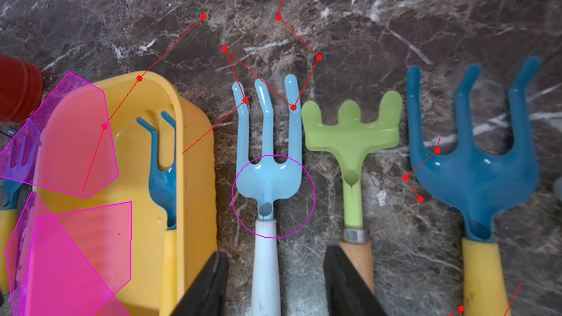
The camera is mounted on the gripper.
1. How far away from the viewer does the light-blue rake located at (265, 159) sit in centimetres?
20.2cm
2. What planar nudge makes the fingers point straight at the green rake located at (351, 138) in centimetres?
Right: 6.6cm, up: 0.7cm
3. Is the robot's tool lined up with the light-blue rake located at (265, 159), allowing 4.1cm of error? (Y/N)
Y
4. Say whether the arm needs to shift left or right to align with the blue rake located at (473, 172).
Right
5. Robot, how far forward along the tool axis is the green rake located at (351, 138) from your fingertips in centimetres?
10.0cm
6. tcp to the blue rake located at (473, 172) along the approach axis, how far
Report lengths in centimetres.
6.7cm
